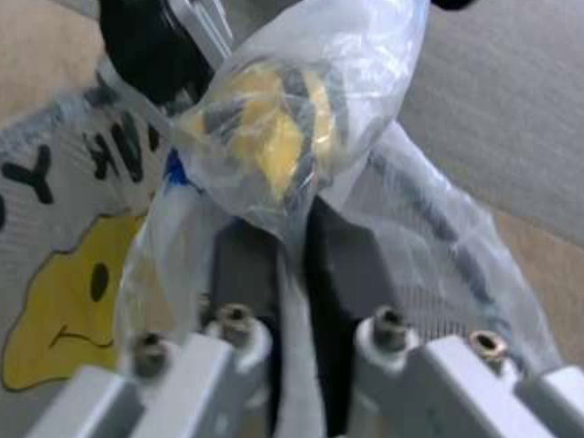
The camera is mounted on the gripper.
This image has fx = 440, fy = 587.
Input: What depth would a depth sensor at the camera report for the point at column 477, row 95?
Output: 1178 millimeters
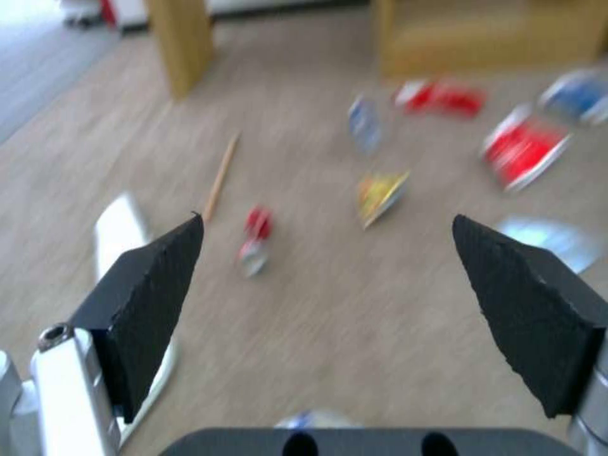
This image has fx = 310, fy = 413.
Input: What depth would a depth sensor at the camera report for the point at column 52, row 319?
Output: 542 millimeters
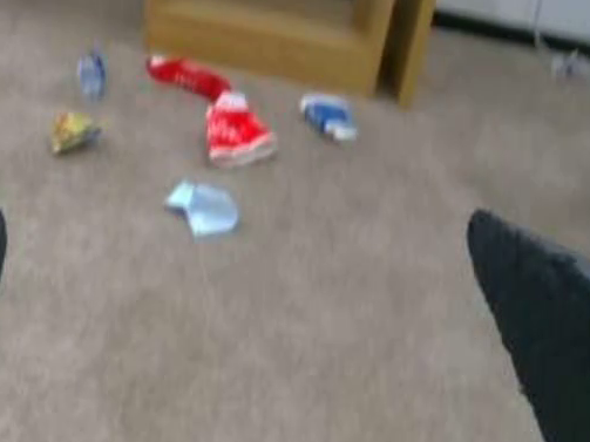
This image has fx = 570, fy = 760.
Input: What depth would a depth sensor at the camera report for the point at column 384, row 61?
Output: 1530 millimeters
